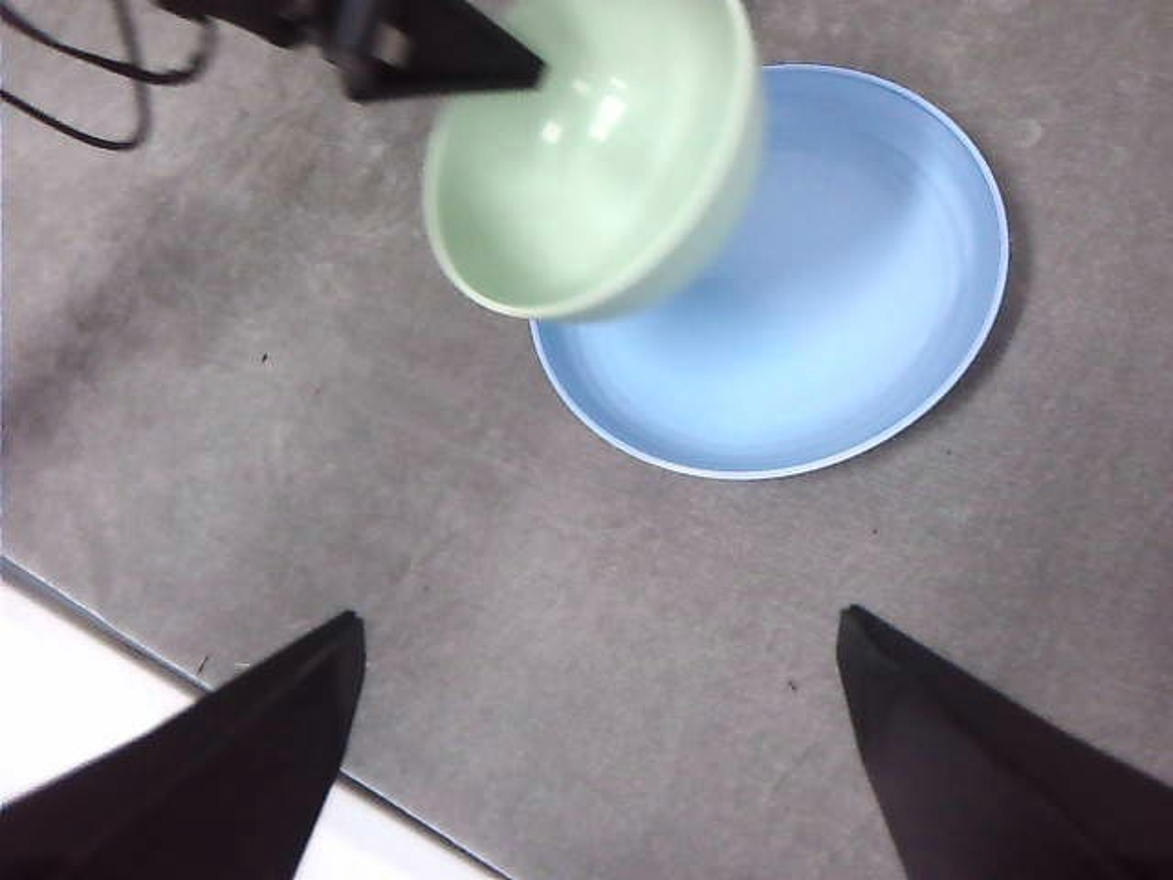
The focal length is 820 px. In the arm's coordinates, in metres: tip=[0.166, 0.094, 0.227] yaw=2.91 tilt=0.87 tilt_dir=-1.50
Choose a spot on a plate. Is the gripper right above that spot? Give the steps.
Plate: pixel (807, 312)
Spot straight below the gripper: (789, 752)
Gap right in the image ≈ 0.025 m
Gap up in the image ≈ 0.178 m
Image right, in the arm's axes = (cos(yaw), sin(yaw)) = (cos(2.91), sin(2.91)) = (-0.973, 0.230)
Image up, in the arm's axes = (-sin(yaw), cos(yaw)) = (-0.230, -0.973)
Move = gap right * image right + gap up * image up = 0.025 * (-0.973, 0.230) + 0.178 * (-0.230, -0.973) = (-0.065, -0.167) m
New position = tip + move = (0.166, 0.094) + (-0.065, -0.167) = (0.101, -0.073) m
Distance to move = sqrt((-0.065)^2 + (-0.167)^2) = 0.179 m
Lined up (within 0.02 m)? 0.179 >= 0.02, so no
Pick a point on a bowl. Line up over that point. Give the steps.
Bowl: pixel (596, 154)
Spot straight below the gripper: (789, 752)
Gap right in the image ≈ -0.050 m
Gap up in the image ≈ 0.231 m
Image right, in the arm's axes = (cos(yaw), sin(yaw)) = (cos(2.91), sin(2.91)) = (-0.973, 0.230)
Image up, in the arm's axes = (-sin(yaw), cos(yaw)) = (-0.230, -0.973)
Move = gap right * image right + gap up * image up = -0.050 * (-0.973, 0.230) + 0.231 * (-0.230, -0.973) = (-0.004, -0.236) m
New position = tip + move = (0.166, 0.094) + (-0.004, -0.236) = (0.162, -0.142) m
Distance to move = sqrt((-0.004)^2 + (-0.236)^2) = 0.236 m
Lined up before moving (within 0.02 m)? 0.236 >= 0.02, so no
